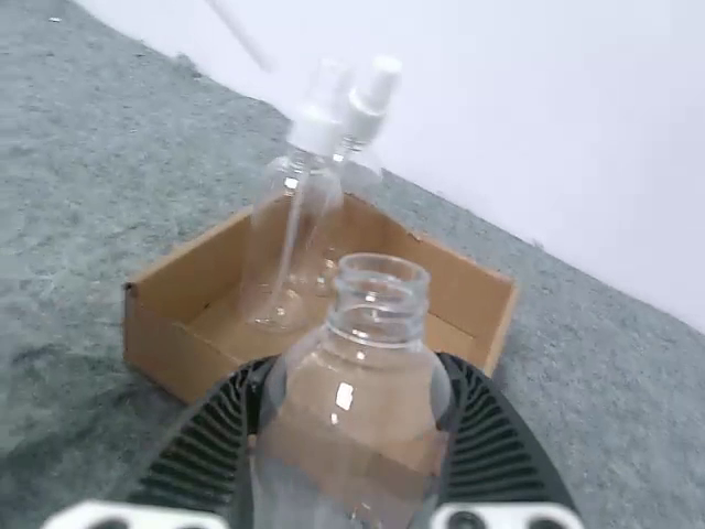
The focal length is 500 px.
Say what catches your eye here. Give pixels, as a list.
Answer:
- open bottle (369, 331)

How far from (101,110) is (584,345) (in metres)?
0.39

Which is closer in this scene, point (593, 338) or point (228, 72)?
point (593, 338)

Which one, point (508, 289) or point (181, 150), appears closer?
point (508, 289)

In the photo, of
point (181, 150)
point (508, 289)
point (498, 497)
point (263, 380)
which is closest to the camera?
point (498, 497)

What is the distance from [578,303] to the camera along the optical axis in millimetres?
342

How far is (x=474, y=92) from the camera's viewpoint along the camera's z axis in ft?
1.30

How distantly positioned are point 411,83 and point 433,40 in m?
0.04

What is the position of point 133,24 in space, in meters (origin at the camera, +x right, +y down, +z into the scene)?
(-0.214, -0.238, 0.500)

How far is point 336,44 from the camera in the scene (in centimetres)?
42.5

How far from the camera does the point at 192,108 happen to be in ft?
1.42

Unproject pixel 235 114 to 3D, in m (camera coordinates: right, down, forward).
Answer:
(-0.101, -0.133, 0.445)

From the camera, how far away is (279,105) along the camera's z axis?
472mm

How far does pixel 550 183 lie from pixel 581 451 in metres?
0.21

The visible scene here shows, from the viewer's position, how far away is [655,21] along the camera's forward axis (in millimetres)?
323

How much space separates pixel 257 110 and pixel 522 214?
0.25m

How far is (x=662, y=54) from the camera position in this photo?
0.33m

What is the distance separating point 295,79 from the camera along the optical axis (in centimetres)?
45.4
